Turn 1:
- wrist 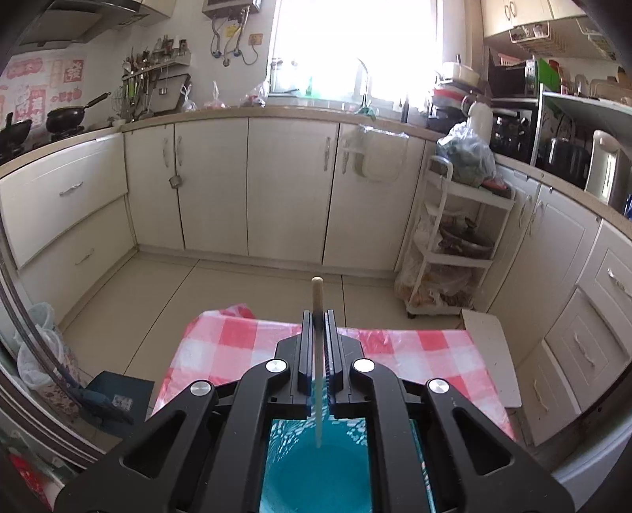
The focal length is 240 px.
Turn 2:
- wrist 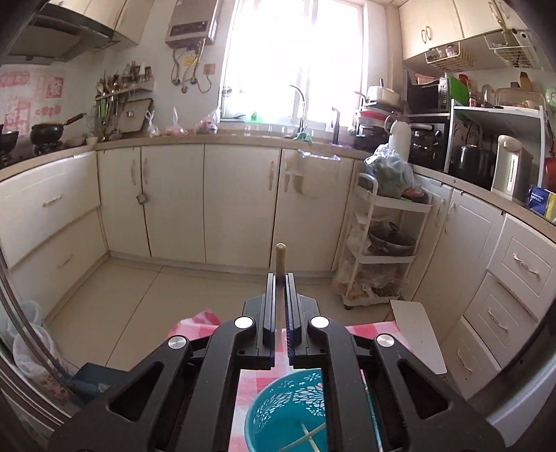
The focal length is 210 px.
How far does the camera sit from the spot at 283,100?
about 137.6 cm

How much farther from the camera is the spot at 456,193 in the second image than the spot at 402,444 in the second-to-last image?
63.3 cm

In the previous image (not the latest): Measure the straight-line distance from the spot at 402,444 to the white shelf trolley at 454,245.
about 96.0 cm

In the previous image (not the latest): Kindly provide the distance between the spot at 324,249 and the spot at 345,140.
about 51.1 cm

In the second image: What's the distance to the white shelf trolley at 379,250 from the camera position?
about 92.2 cm

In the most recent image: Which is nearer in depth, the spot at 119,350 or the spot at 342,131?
the spot at 119,350

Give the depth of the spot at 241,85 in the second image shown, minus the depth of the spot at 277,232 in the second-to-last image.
19.4 cm

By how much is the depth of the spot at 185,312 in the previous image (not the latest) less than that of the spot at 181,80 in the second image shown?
27.2 cm

